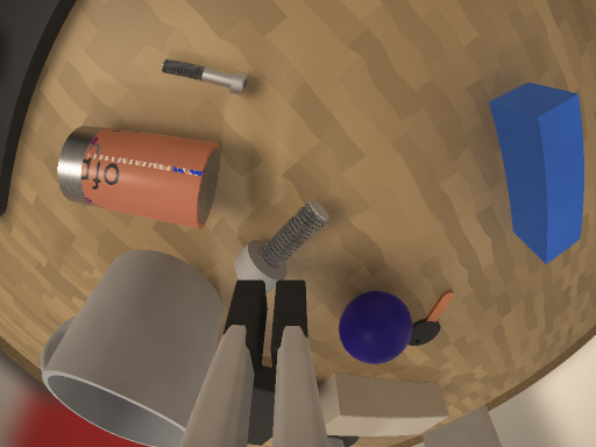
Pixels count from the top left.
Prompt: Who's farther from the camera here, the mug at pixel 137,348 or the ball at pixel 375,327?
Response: the ball

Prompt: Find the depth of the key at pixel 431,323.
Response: 6.7 in

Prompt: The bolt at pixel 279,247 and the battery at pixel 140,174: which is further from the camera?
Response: the bolt

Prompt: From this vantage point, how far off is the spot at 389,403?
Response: 7.4 in

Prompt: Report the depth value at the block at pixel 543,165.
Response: 3.4 in

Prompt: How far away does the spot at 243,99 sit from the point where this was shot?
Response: 4.1 in

